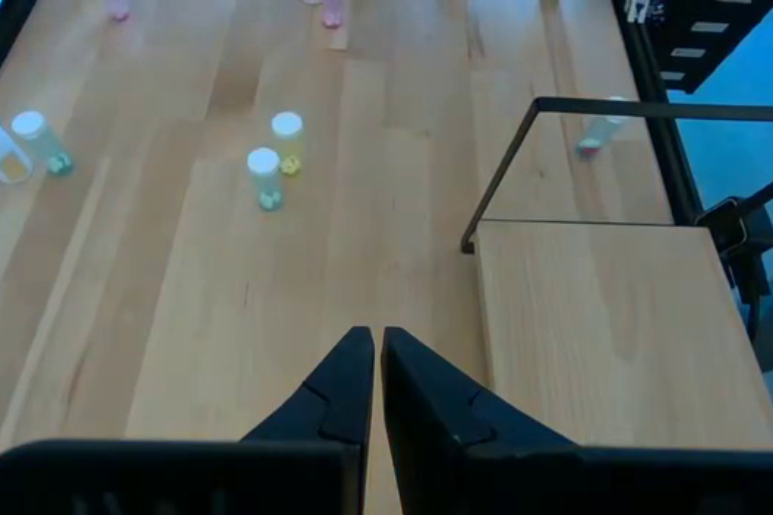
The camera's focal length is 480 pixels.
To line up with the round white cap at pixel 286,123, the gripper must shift left.
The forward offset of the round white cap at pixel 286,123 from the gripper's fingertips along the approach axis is 33.9 cm.
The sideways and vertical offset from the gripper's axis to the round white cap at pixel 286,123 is 5.3 cm to the left and 3.2 cm up.
